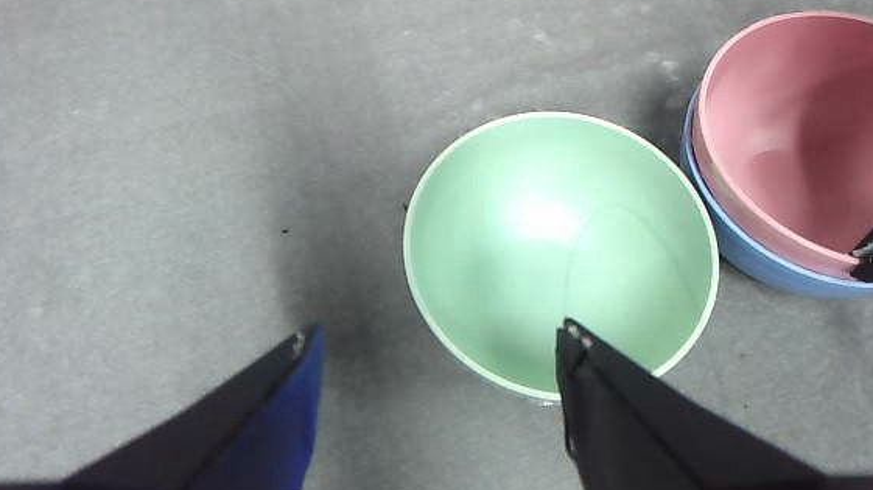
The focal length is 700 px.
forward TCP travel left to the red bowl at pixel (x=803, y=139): 12 in.
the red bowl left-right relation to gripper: Right.
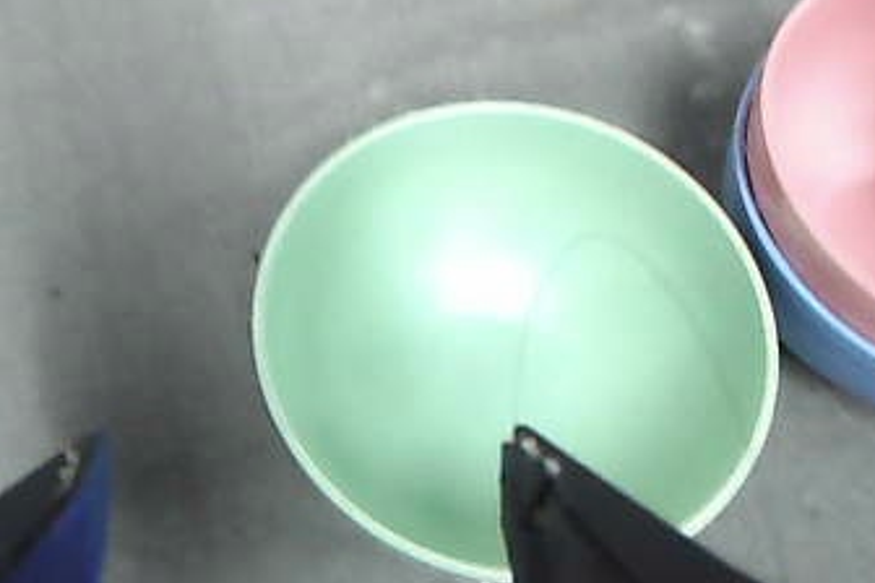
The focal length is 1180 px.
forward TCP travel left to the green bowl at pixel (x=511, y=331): 10 in.
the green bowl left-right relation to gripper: Right.
